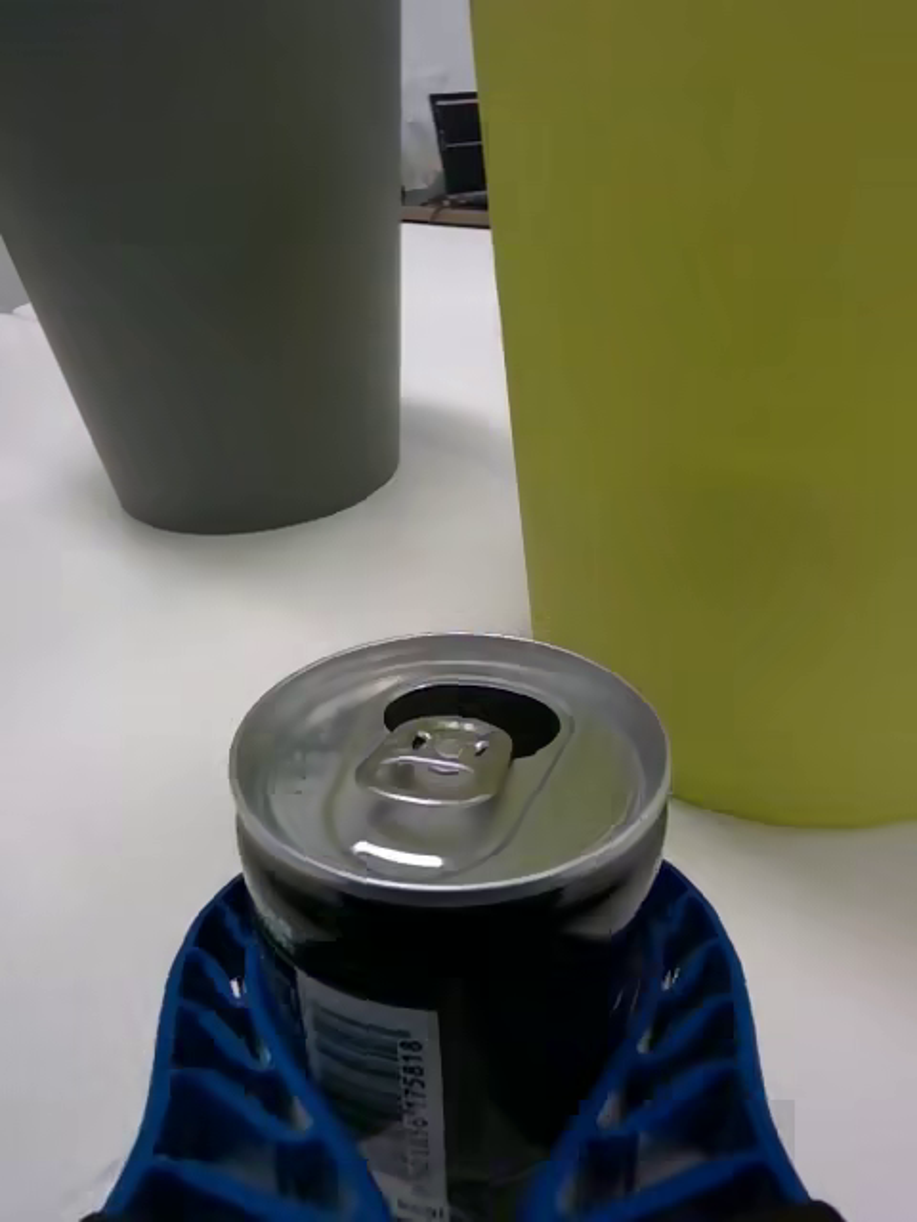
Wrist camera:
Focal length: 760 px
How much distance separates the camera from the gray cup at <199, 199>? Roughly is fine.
27 cm
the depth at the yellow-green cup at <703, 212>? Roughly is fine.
13 cm
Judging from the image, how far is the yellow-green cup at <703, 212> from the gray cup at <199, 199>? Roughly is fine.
22 cm
